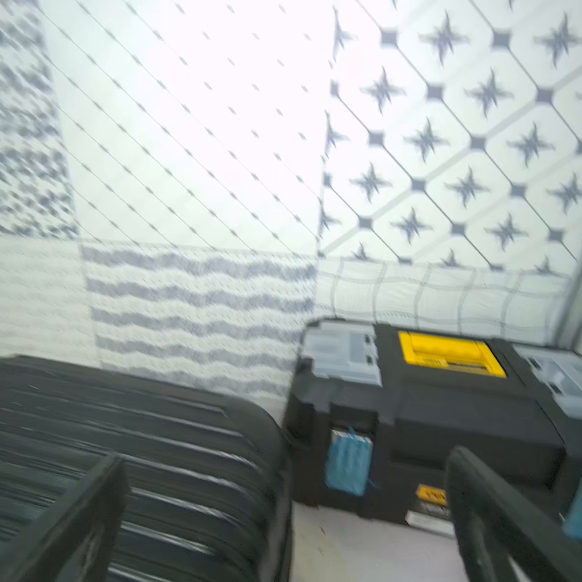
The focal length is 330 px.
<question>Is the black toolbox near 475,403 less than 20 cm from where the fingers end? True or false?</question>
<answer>false</answer>
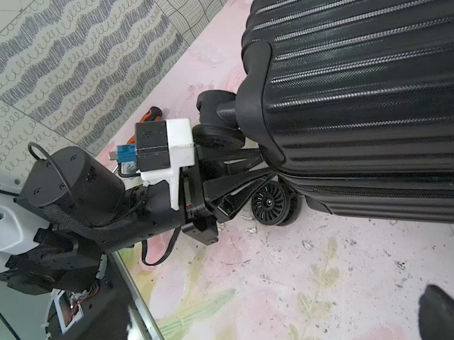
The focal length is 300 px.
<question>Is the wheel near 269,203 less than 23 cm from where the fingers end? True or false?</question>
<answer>false</answer>
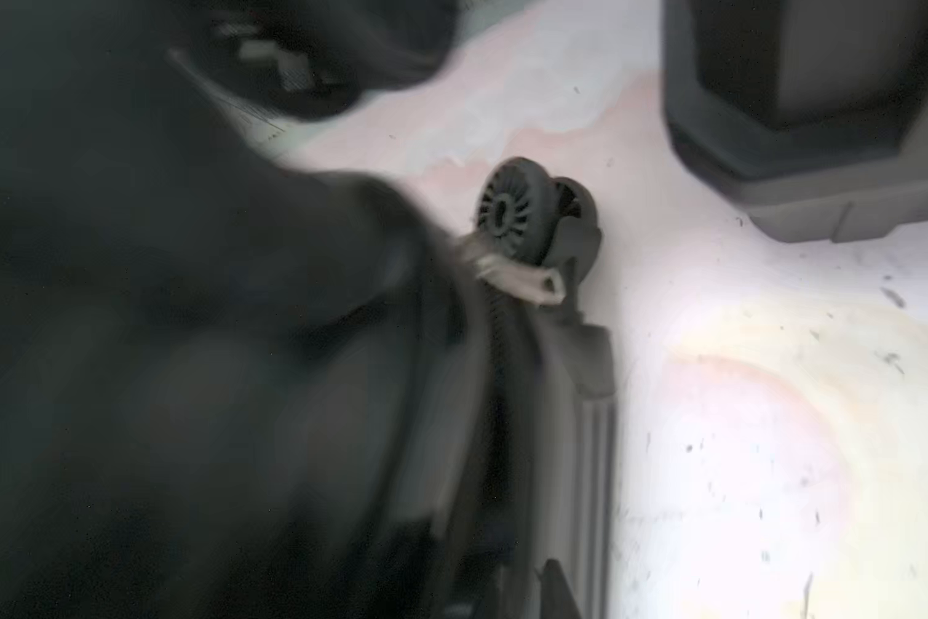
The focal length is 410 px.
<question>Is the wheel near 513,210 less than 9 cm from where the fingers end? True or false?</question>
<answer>false</answer>
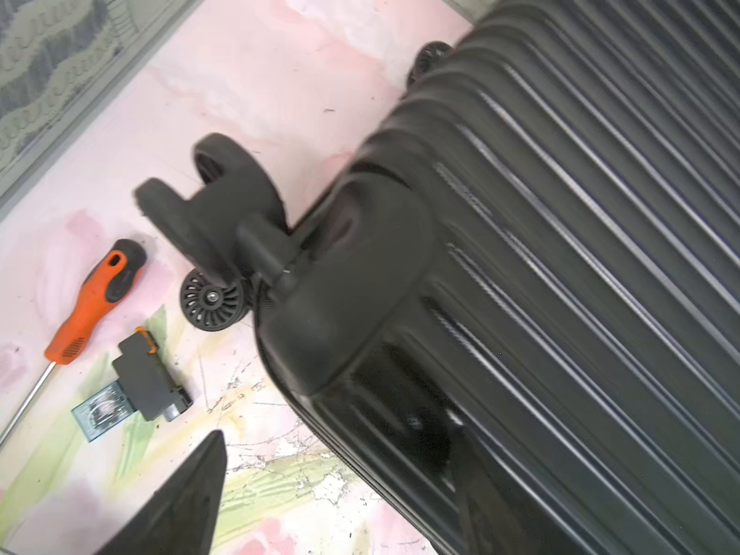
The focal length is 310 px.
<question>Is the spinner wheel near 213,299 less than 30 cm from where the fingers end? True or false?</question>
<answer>true</answer>
